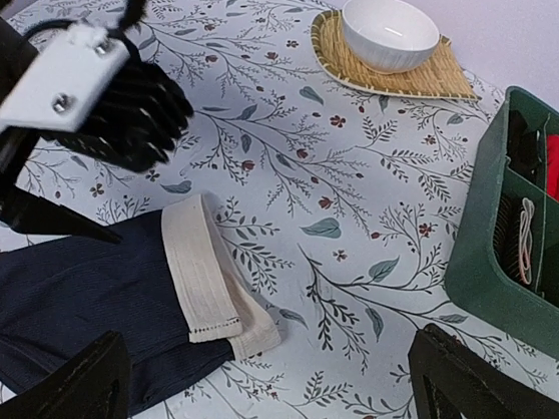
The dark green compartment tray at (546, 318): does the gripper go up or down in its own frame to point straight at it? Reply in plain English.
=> For pointing at the dark green compartment tray at (546, 318), the required vertical shift in the gripper's own frame is down.
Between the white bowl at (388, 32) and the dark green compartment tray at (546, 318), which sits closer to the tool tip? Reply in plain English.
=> Comparing distances from the fingertips to the white bowl and to the dark green compartment tray at (546, 318), the shorter one belongs to the dark green compartment tray.
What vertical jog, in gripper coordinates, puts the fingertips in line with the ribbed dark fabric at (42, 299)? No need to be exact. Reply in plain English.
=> The TCP, moving up or down in the gripper's frame to center on the ribbed dark fabric at (42, 299), needs to go 10 cm down.
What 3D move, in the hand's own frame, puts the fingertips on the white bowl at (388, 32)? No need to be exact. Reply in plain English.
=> Measured from the fingertips in the gripper frame, the white bowl at (388, 32) lies 16 cm right, 9 cm up and 37 cm forward.
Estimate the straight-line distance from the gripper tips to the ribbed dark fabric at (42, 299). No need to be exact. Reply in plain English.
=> The gap from the gripper tips to the ribbed dark fabric is around 23 cm.
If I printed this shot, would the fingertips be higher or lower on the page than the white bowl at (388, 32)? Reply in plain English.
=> The fingertips are lower in the shot.
